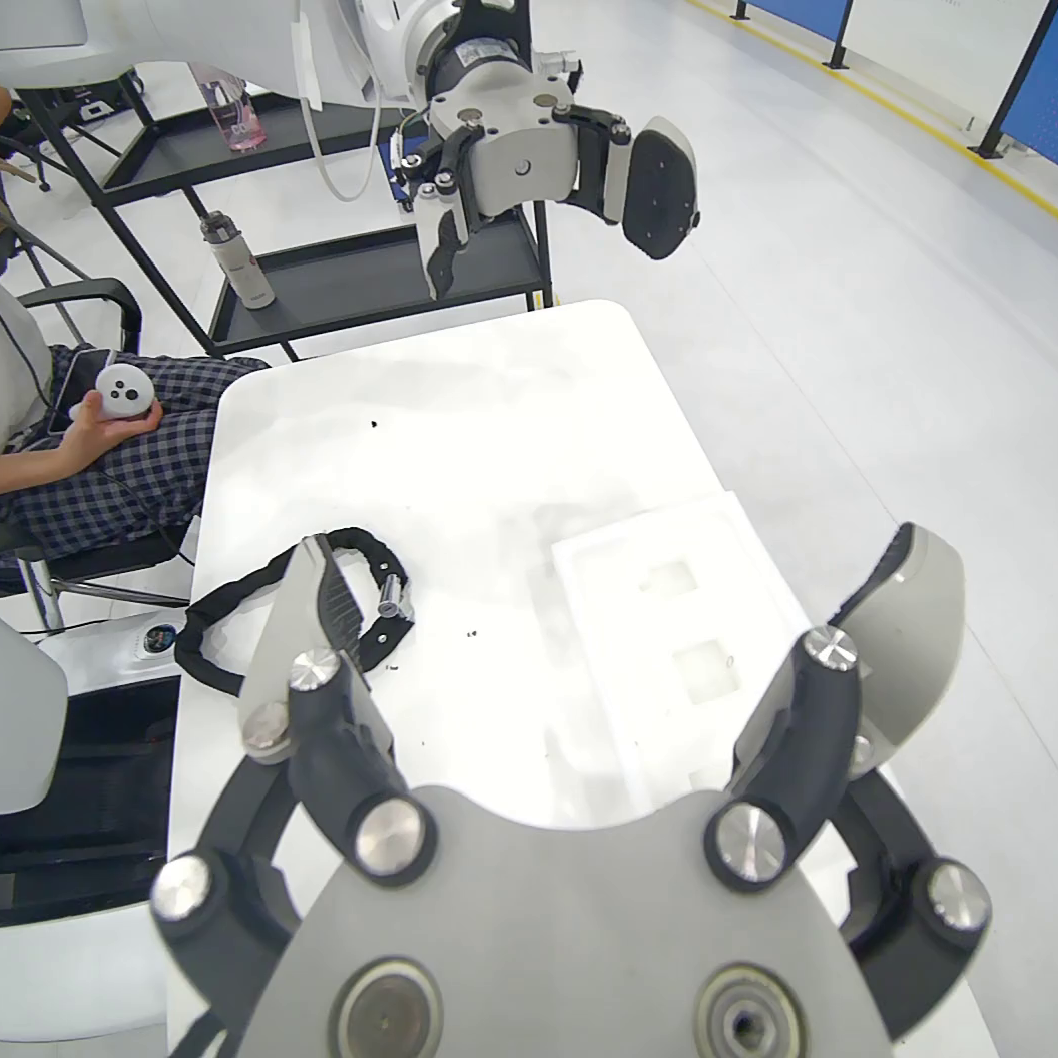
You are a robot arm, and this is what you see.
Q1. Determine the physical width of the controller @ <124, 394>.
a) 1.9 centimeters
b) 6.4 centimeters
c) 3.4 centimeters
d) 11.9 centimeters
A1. b

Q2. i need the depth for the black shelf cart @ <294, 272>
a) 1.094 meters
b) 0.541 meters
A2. a

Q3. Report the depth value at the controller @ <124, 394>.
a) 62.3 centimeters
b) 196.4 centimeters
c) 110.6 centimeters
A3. a

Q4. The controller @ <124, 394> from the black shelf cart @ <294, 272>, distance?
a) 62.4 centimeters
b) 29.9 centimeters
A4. a

